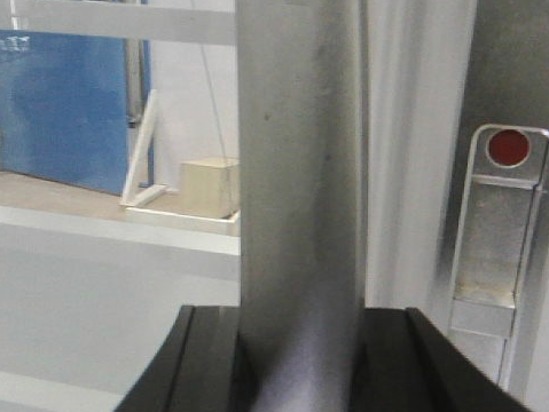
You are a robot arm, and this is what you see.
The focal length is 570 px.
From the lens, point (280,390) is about 0.095 m away.
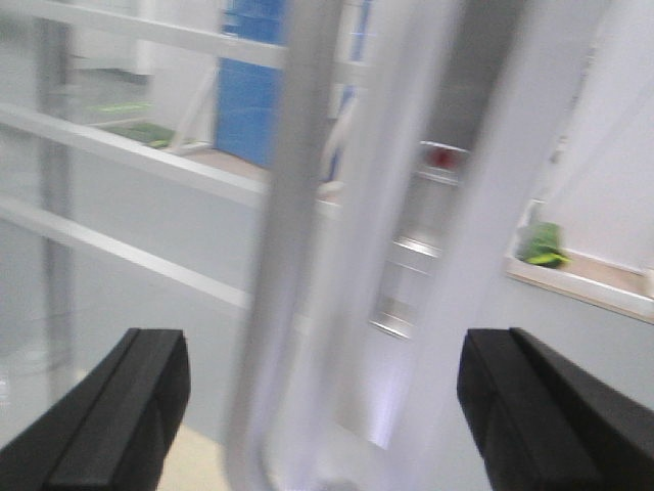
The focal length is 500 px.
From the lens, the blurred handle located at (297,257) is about 0.238 m away.
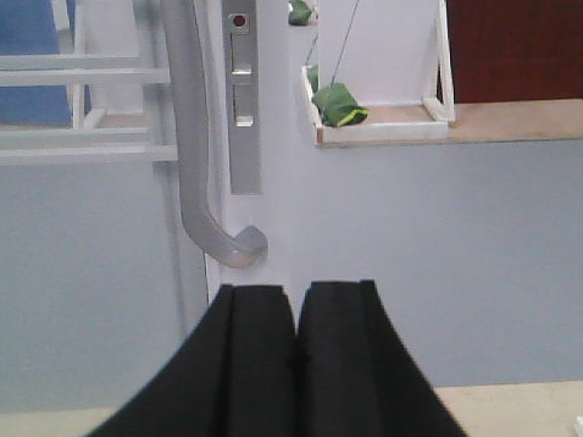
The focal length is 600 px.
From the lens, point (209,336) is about 0.100 m away.
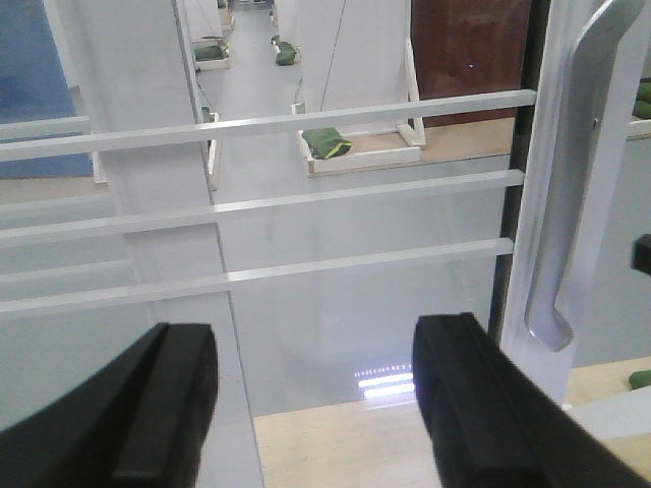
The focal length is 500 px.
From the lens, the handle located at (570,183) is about 0.438 m away.
